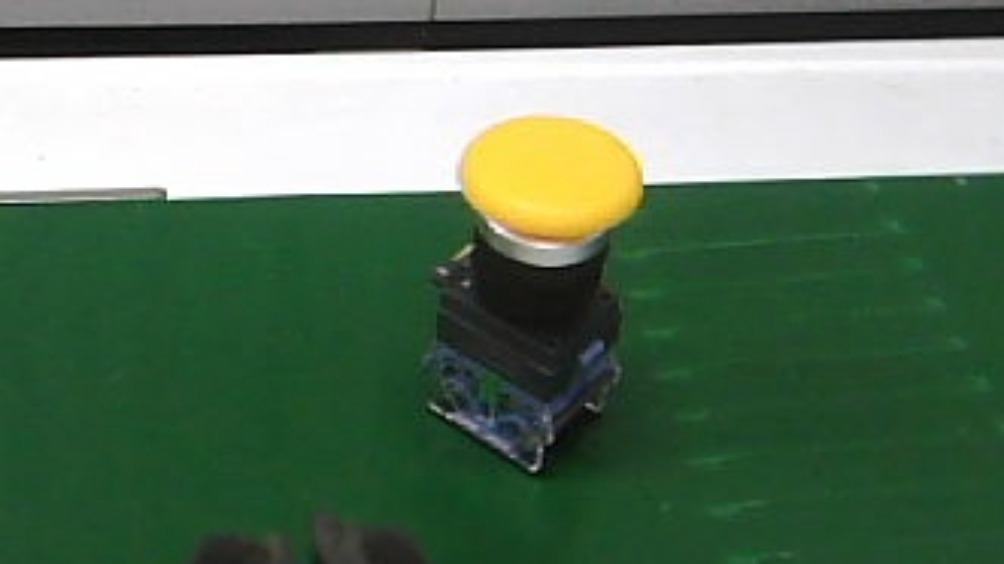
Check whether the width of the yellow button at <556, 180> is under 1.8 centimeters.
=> No.
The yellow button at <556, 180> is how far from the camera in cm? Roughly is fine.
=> ~30 centimeters.
